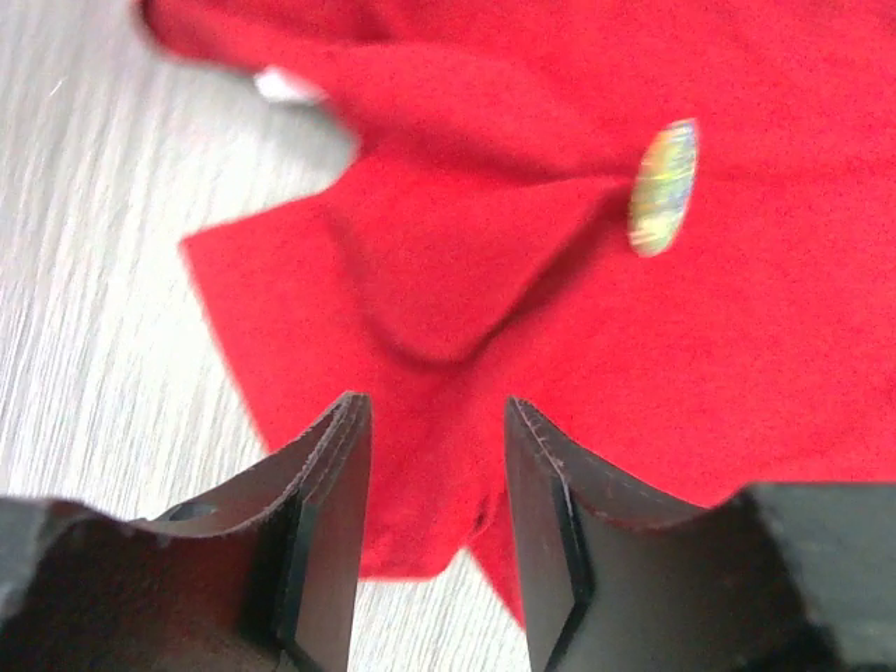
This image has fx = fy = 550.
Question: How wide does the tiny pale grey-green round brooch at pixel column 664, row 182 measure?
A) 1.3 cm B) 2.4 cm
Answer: B) 2.4 cm

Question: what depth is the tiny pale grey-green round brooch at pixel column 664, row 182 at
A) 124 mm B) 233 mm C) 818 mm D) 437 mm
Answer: B) 233 mm

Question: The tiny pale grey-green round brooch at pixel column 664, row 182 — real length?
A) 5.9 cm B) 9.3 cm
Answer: A) 5.9 cm

